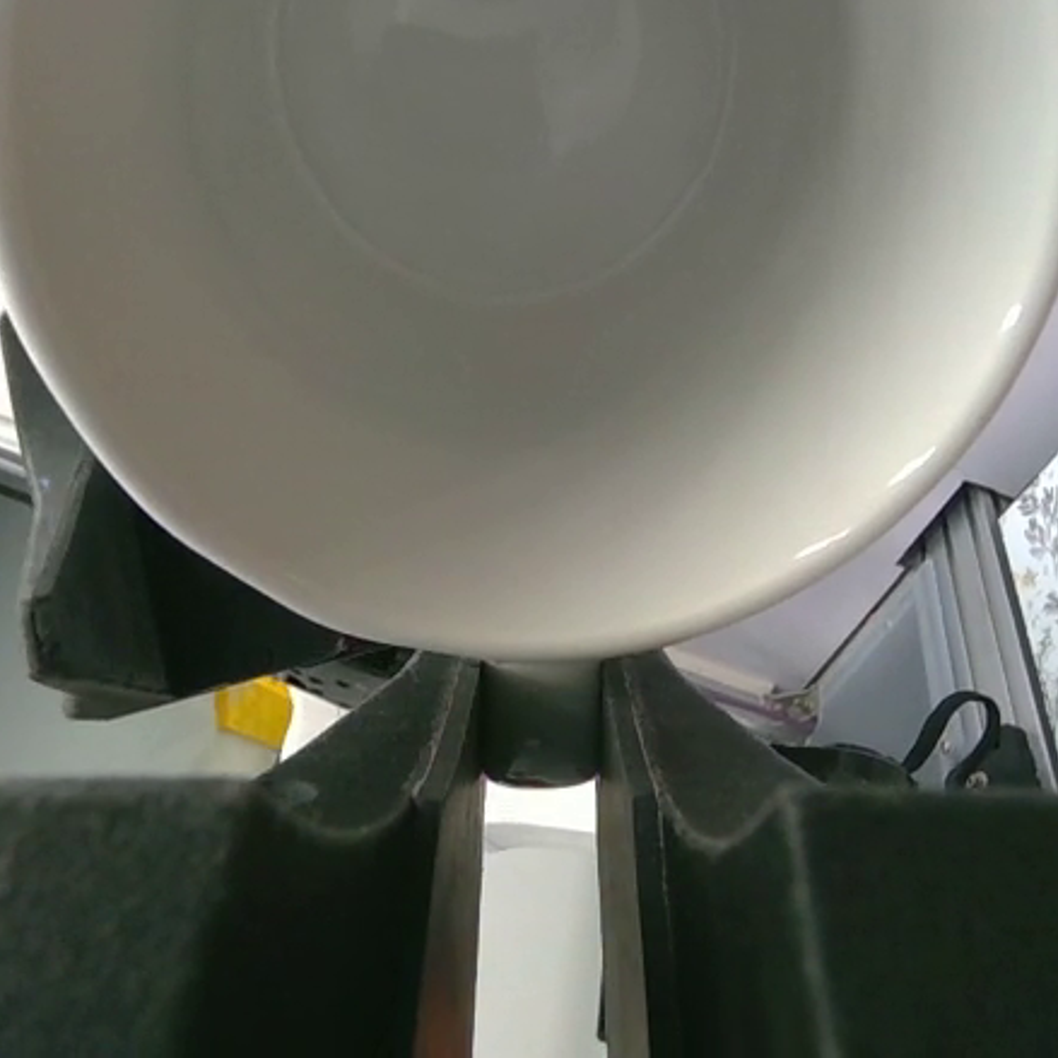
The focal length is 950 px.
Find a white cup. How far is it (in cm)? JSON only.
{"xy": [526, 275], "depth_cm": 13.2}
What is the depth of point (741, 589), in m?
0.089
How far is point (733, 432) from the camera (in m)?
0.106
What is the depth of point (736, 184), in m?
0.122
